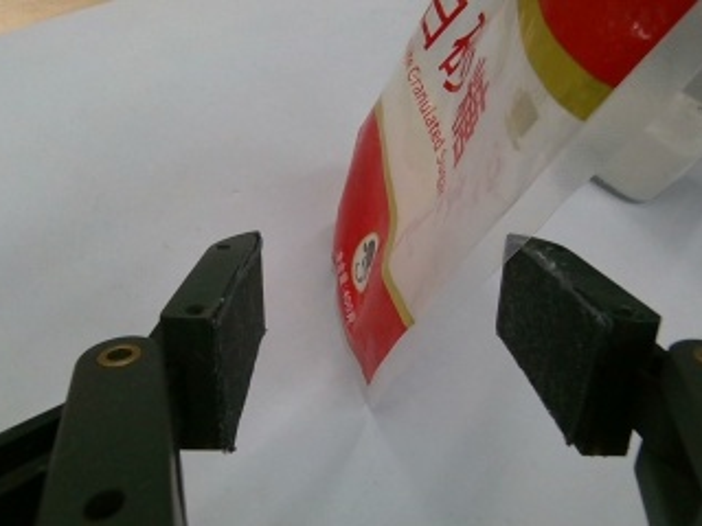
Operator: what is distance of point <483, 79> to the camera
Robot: 0.115 metres.
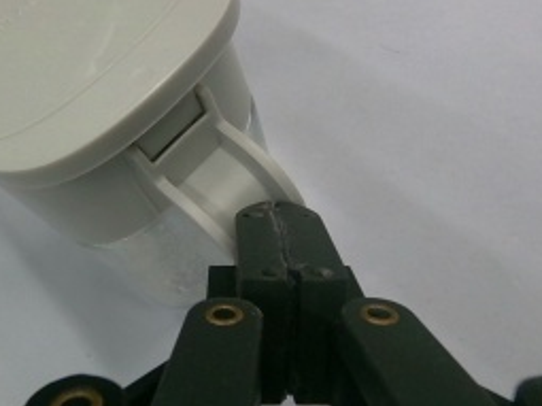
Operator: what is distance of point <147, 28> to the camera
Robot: 0.096 metres.
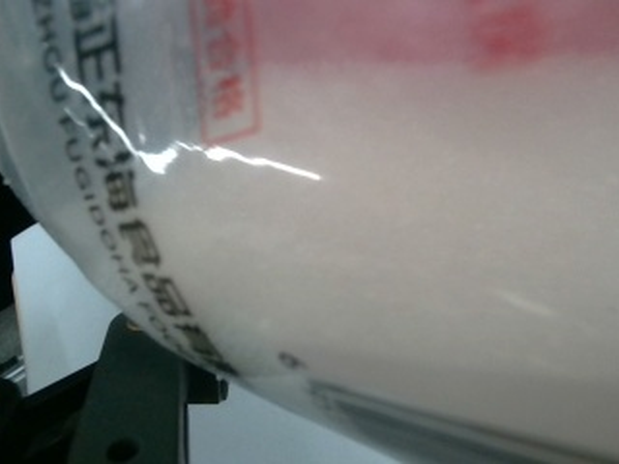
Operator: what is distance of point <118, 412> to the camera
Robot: 0.062 metres.
